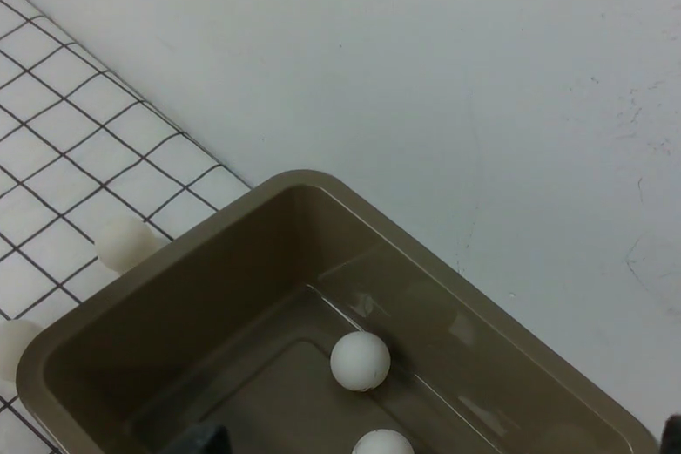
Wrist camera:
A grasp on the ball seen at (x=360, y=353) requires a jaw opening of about 40 mm.
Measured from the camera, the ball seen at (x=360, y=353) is 523 mm away.
